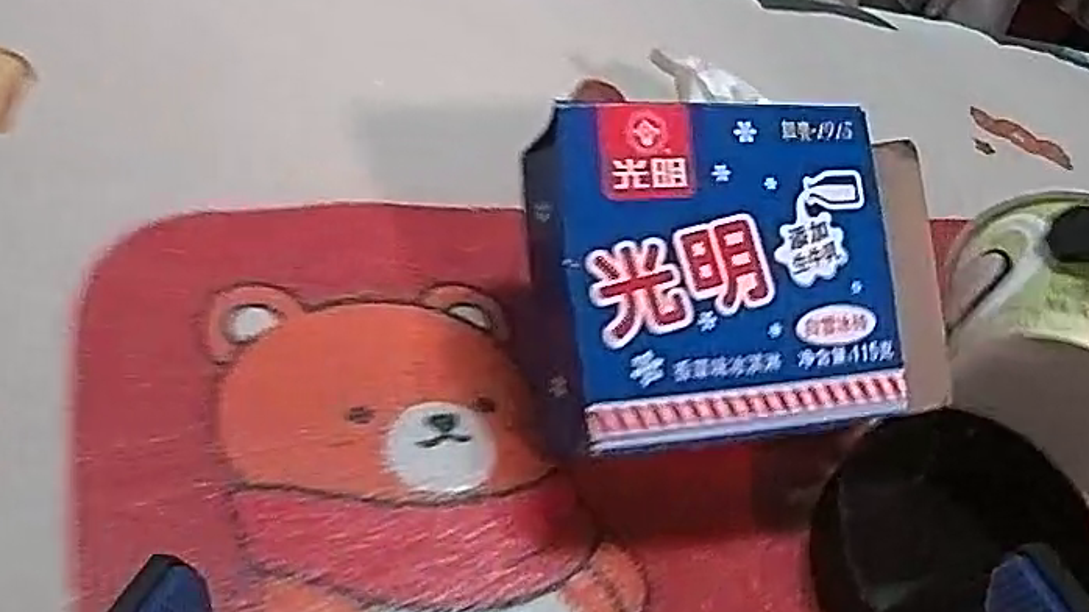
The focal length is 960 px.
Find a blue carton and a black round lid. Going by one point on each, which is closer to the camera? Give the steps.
Blue carton: pixel (707, 247), depth ~ 21.9 cm
Black round lid: pixel (932, 500), depth ~ 25.2 cm
Depths: 21.9 < 25.2
Closer: blue carton
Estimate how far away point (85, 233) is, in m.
0.237
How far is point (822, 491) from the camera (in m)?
0.243
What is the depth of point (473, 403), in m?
0.241
